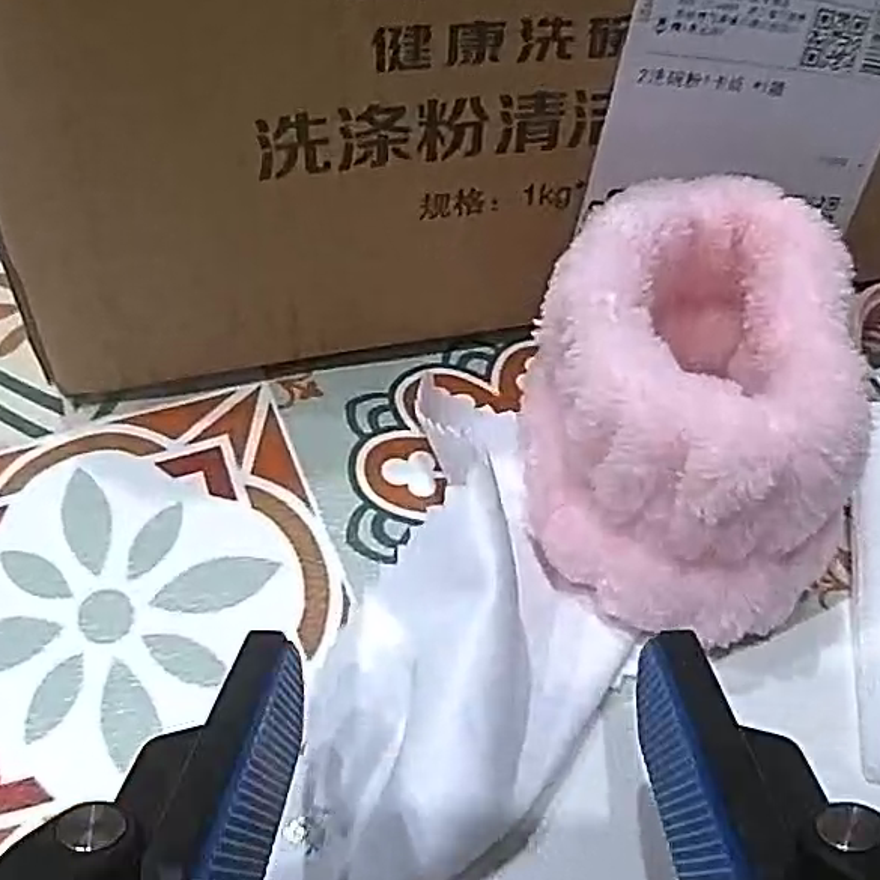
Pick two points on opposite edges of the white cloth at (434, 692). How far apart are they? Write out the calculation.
True size ~ 4.3 cm
Endpoints: (329, 653), (576, 746)
Size in pixels = sqrt((576 - 329)**2 + (746 - 653)**2) = 264 px
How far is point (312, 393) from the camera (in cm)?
19.8
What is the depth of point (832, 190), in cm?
19.9
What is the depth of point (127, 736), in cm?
14.2
